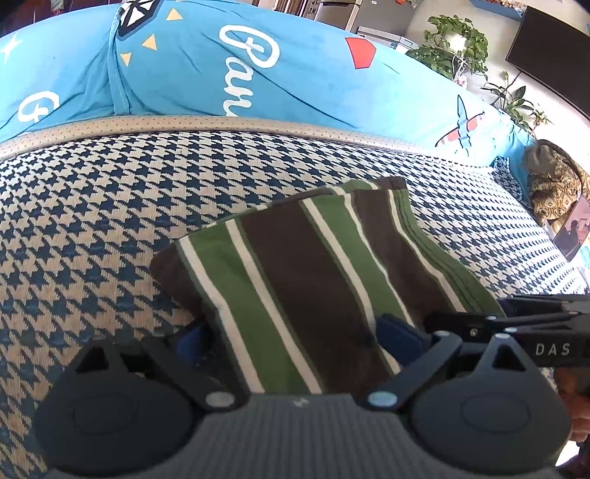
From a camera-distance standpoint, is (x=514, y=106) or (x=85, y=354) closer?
(x=85, y=354)

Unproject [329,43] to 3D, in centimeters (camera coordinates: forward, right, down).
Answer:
(30.8, 4.1, -30.4)

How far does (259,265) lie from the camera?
14.5 centimetres

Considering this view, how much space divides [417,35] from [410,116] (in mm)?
2068

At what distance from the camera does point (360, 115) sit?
389 mm

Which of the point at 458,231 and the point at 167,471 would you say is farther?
the point at 458,231

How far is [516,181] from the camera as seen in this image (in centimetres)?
55.8

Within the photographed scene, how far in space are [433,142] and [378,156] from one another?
195 millimetres

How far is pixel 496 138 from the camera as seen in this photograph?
54.9 cm

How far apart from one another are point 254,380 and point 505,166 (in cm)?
79.9

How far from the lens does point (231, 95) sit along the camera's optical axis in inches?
12.02

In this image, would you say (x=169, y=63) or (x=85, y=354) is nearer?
(x=85, y=354)

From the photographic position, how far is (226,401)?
0.06m

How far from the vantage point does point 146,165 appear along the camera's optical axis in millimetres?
218

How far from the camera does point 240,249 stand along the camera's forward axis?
0.15m

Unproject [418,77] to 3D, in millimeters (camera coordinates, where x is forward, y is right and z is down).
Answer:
(390, 213, -321)

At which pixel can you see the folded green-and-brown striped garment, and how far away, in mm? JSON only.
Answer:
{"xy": [313, 280], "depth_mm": 147}

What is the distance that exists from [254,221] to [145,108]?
0.25 m
